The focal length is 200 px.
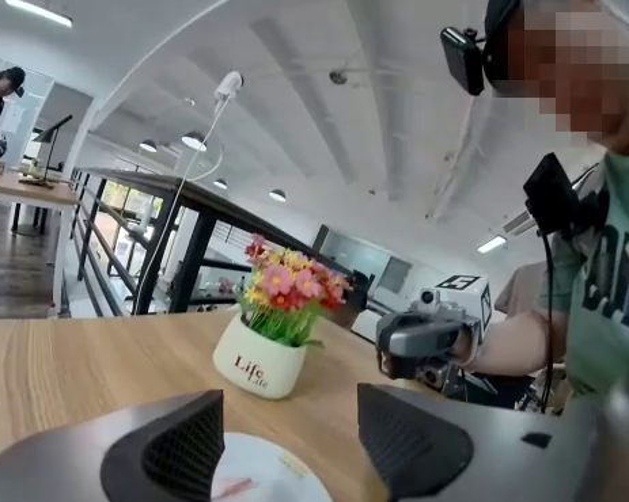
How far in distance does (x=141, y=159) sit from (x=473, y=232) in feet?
34.90

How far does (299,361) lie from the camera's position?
0.829ft

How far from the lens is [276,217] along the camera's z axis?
8110 mm

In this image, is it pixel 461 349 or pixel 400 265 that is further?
pixel 400 265

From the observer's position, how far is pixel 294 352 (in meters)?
0.24

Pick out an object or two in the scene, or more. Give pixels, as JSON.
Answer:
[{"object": "shrimp", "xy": [232, 489]}]

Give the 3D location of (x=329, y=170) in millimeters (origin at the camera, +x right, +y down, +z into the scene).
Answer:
(507, -2620, 6635)

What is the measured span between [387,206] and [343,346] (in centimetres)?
667.1

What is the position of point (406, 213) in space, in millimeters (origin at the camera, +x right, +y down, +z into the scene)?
(2894, -1218, 6368)

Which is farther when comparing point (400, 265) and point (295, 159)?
point (400, 265)

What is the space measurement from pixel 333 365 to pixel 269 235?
0.75 m

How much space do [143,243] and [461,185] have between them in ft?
16.65

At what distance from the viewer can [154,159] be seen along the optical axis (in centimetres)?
582.0

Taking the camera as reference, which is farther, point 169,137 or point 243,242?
point 243,242

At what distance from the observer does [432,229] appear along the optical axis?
602.0cm

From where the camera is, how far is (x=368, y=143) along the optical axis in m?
4.50

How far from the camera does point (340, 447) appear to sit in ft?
0.65

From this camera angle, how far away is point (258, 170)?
8.08m
